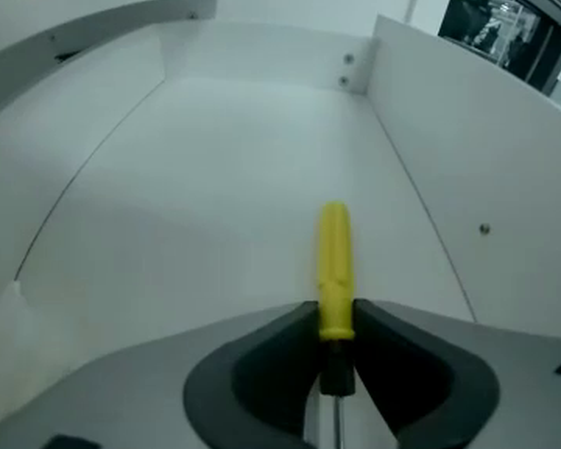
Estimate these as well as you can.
**Question:** Locate the screwdriver and estimate the distance from the camera (centimetres).
**Answer:** x=334, y=275, 12.0 cm

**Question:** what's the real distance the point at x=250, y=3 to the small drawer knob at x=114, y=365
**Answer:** no small drawer knob in this image

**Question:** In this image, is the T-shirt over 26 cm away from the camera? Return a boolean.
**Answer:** no T-shirt visible

**Question:** Compare the point at x=275, y=55 with the point at x=211, y=161: which one is closer to the camera?
**Answer:** the point at x=211, y=161

**Question:** distance from camera to the point at x=265, y=111?
**Answer:** 23.8 cm

